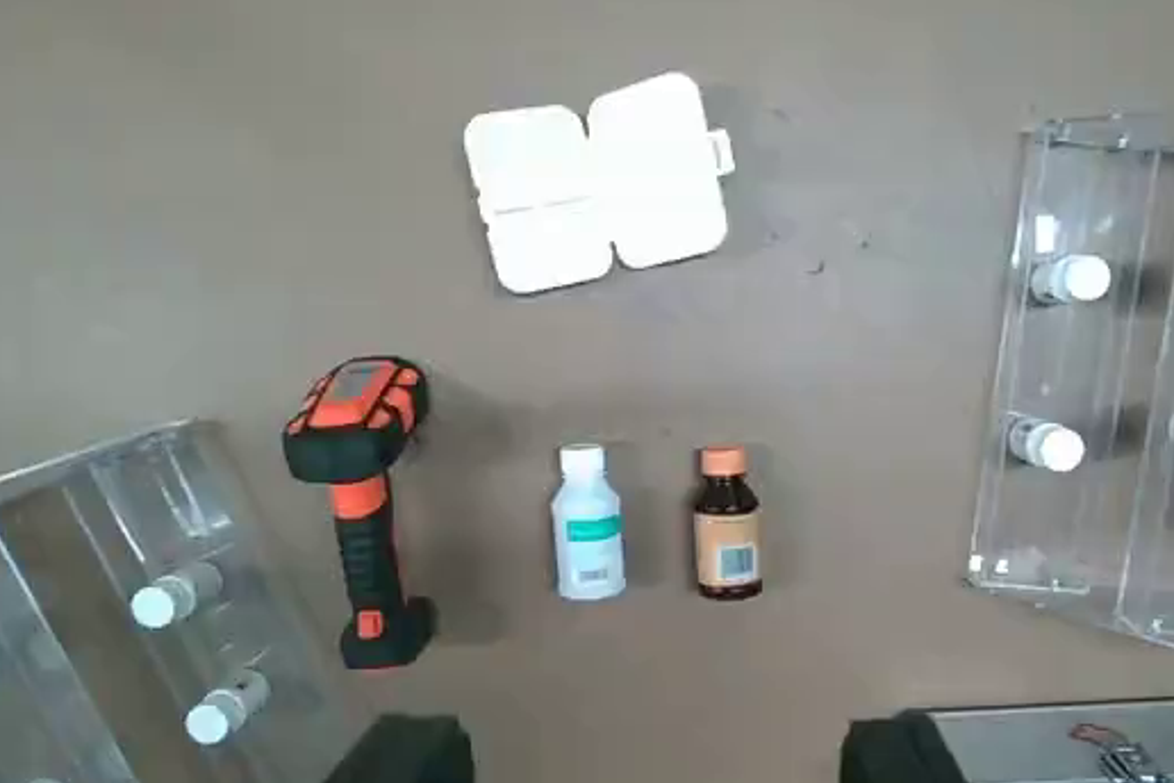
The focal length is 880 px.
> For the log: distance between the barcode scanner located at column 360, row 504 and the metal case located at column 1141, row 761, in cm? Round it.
51 centimetres.
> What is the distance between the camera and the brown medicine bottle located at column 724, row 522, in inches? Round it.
23 inches.
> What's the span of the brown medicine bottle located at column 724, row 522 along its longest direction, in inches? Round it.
4 inches.
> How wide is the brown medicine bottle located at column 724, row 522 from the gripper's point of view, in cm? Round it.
4 centimetres.
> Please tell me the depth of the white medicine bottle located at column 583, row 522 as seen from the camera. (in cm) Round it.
57 centimetres.
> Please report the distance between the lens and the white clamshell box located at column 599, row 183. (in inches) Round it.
22 inches.
